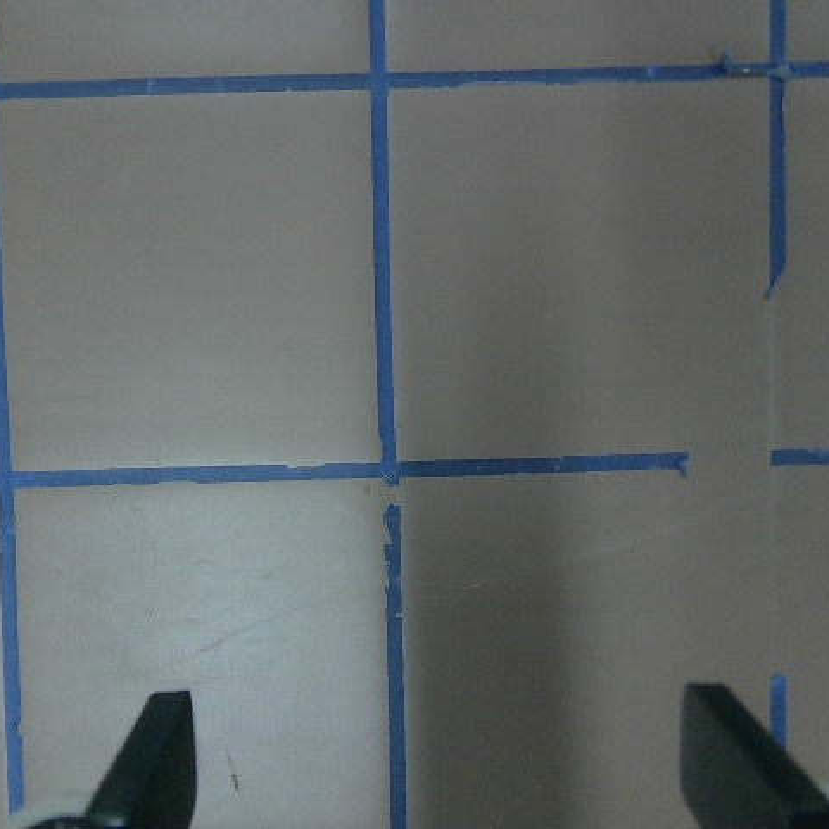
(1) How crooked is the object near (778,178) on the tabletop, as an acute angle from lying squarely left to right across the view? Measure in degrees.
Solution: 90
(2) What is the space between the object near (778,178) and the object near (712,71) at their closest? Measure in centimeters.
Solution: 1.3
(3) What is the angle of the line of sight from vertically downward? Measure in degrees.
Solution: 3
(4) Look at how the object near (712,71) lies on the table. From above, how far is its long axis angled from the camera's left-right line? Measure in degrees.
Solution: 1
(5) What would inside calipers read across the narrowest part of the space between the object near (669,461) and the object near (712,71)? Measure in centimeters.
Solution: 22.7
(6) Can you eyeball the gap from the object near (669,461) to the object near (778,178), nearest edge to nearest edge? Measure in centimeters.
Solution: 11.0
